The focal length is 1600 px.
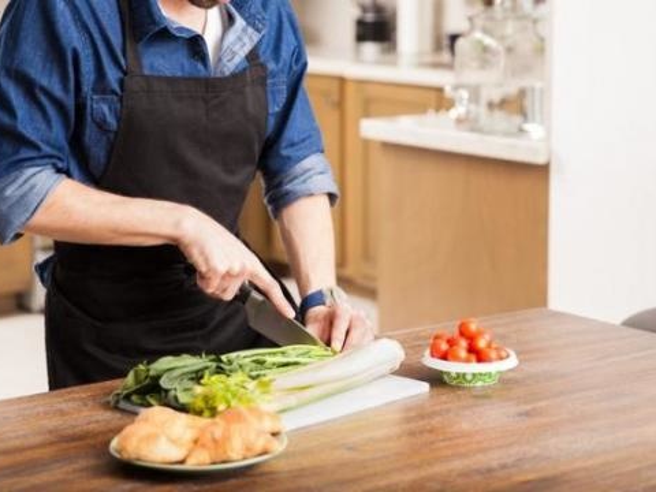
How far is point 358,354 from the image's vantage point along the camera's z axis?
1.97 metres

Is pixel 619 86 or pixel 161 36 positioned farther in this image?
pixel 619 86

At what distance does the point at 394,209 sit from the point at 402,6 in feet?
5.91

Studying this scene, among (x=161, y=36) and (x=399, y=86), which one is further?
(x=399, y=86)

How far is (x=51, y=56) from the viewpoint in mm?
2111

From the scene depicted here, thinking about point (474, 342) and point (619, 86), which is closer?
point (474, 342)

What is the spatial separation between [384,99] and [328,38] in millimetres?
1248

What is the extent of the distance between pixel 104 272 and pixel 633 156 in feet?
6.03

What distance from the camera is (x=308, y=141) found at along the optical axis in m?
2.42

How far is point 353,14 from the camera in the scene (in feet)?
21.5

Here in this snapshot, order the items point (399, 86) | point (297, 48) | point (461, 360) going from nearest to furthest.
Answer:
point (461, 360) → point (297, 48) → point (399, 86)

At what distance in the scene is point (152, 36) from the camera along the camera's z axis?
2191 mm

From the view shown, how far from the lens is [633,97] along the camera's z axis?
3.73 meters

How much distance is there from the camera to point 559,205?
3797 millimetres

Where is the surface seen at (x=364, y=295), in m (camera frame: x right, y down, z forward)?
(0.14, 0.19, 6.01)

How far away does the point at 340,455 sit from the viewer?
1741 millimetres

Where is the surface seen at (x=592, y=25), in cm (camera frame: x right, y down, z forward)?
(62, -52, 376)

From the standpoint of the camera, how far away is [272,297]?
6.98ft

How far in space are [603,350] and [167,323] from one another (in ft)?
2.01

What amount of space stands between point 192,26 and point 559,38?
1.69 metres

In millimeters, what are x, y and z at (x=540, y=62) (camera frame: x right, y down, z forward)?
(525, -454, 3946)

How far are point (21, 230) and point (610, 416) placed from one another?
0.79 meters

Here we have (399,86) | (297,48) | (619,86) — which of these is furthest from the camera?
(399,86)
